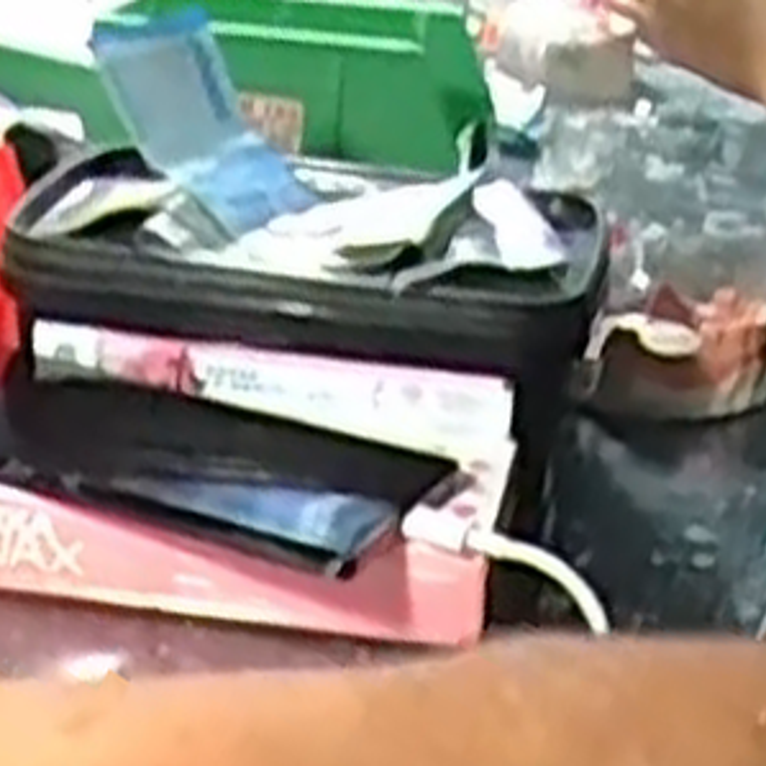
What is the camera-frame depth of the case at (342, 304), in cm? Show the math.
Opposite edges: (3, 232), (601, 292)
Physical size across the view ≈ 19.5 cm
Apparent size = √((601 − 3)² + (292 − 232)²) = 601 px
Focal length ≈ 1930 px
Distance = focal length × physical size / apparent size = 1930 × 19.5 / 601 = 62.6 cm
